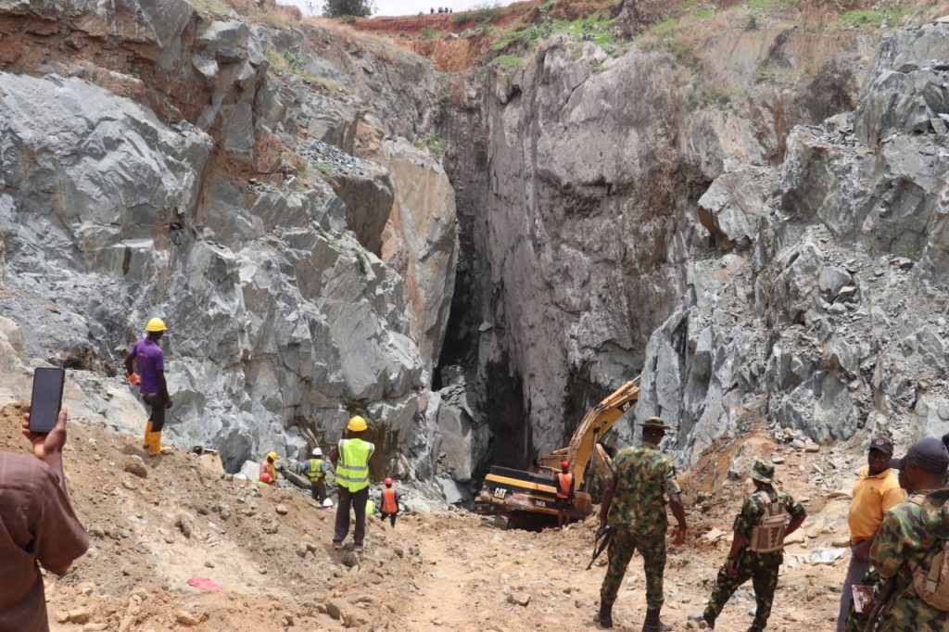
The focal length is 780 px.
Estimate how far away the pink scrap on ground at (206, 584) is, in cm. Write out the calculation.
Opposite edges: (186, 581), (221, 587)
True span ≈ 27.4 cm
Span in the image = √((221 − 186)² + (587 − 581)²) = 36 px
Depth = focal length × true span / span in the image = 780 × 27.4 / 36 = 593.7 cm
